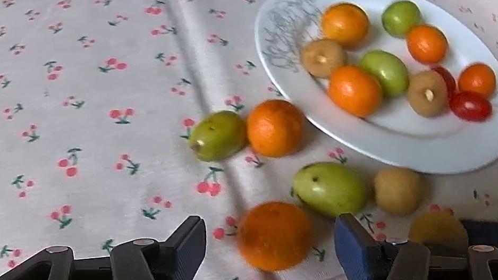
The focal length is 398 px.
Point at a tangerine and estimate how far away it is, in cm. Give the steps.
Pixel: (274, 235)
Edges: (237, 246), (313, 227)
Size in the image = √((313 - 237)² + (246 - 227)²) = 78 px
Actual size ≈ 3.4 cm
Depth = focal length · actual size / size in the image = 398 · 3.4 / 78 = 17.3 cm
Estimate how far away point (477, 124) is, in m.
0.25
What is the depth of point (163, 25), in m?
0.27
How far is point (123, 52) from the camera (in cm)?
25.3
